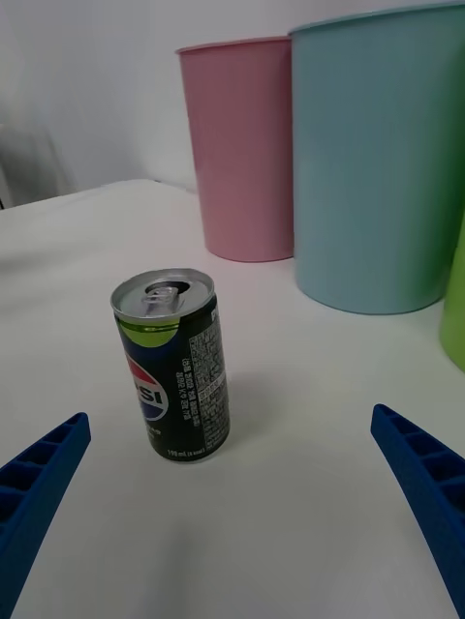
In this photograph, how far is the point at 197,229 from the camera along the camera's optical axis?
1.893 ft

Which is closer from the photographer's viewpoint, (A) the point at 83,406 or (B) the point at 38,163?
(A) the point at 83,406

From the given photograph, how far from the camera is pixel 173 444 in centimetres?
21.6

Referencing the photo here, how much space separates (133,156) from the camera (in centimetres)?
91.1

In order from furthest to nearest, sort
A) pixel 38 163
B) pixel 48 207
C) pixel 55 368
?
pixel 38 163, pixel 48 207, pixel 55 368

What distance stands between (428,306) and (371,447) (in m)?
0.180

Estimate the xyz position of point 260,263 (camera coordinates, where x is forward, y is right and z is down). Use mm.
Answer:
(456, 38, -58)

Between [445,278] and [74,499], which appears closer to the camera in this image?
[74,499]

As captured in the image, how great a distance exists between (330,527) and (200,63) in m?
0.397

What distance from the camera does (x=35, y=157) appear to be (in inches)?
62.40

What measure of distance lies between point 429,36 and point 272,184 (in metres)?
0.192

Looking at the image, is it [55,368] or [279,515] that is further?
[55,368]

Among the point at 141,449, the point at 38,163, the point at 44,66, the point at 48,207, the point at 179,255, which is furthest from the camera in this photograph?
the point at 38,163

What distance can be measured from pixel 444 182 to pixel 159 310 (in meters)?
0.238

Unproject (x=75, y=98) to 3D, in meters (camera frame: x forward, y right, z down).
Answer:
(1.041, -0.424, -0.594)

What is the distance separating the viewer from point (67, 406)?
0.273m

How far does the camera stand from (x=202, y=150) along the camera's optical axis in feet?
1.358

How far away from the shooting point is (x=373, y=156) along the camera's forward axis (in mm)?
274

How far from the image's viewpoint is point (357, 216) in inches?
11.89

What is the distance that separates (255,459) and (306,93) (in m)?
0.265

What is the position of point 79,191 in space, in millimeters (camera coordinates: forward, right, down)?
(1304, -512, -419)

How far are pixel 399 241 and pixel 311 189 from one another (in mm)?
84

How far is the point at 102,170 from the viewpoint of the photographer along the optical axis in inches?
42.94
